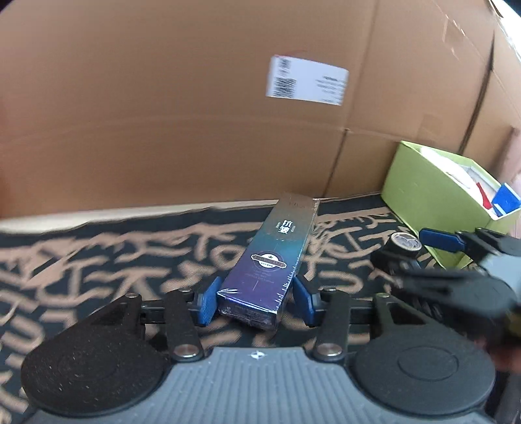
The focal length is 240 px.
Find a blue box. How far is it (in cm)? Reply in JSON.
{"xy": [252, 293], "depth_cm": 12.6}
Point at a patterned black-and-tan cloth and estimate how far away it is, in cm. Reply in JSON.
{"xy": [57, 277], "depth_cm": 13.7}
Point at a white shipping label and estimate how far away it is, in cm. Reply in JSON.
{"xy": [295, 78], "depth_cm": 19.0}
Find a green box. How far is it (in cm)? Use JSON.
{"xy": [418, 192], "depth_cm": 24.9}
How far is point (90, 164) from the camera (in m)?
0.180
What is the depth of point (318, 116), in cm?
22.2
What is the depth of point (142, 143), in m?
0.187
